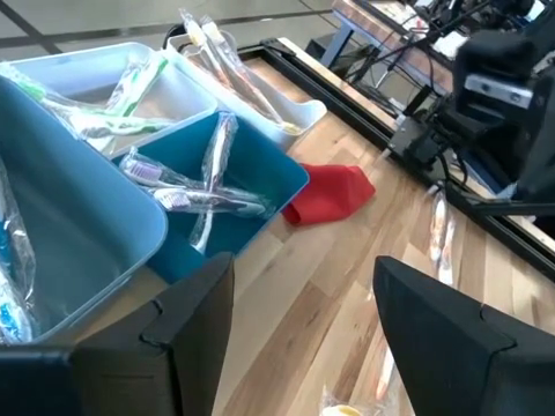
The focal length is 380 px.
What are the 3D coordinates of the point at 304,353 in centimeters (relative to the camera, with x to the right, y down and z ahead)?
(2.4, 13.1, 33.6)

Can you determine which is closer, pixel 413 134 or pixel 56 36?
pixel 413 134

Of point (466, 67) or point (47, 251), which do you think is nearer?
point (466, 67)

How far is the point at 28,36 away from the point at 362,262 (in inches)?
84.08

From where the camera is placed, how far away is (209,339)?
7.9 centimetres

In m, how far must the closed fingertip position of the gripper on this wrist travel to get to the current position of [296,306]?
0.269

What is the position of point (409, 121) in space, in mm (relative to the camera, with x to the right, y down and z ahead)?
(285, -186, 814)

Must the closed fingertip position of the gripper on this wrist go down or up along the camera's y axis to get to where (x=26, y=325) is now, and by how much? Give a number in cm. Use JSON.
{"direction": "down", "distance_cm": 4.7}

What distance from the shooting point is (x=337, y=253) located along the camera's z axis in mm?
449

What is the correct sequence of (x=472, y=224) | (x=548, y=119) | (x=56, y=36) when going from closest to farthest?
(x=548, y=119) < (x=472, y=224) < (x=56, y=36)

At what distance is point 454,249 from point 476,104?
37.5 centimetres

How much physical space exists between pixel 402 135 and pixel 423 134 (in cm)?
5.7

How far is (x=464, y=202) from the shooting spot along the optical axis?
2.239 feet

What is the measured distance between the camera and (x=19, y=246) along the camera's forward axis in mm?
254

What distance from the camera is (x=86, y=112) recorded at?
0.355m

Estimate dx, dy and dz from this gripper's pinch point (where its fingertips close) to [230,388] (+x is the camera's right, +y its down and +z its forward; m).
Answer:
(-0.044, 0.119, 0.175)

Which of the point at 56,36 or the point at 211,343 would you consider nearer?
the point at 211,343

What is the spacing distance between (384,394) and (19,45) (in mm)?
2161

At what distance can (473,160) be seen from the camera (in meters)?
1.776

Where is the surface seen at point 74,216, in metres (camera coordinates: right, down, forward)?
(-0.167, 0.007, 0.303)

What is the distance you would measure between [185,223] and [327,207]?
19.6 cm

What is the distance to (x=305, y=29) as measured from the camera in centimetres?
391.8

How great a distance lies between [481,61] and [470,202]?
19.29 inches

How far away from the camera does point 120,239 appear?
0.957ft

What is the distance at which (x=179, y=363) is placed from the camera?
0.062m

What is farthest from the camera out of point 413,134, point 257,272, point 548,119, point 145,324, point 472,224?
point 413,134

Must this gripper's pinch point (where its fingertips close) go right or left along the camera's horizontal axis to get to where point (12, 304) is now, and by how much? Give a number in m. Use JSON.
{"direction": "left", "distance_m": 0.165}
